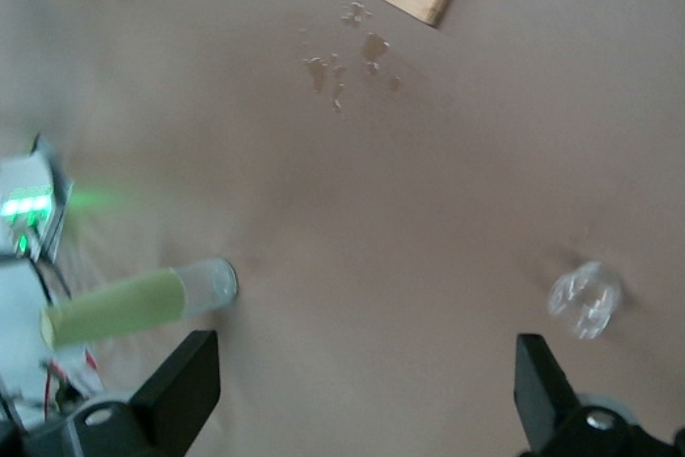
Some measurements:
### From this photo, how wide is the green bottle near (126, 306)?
Approximately 6.7 cm

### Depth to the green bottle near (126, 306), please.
Approximately 61.7 cm

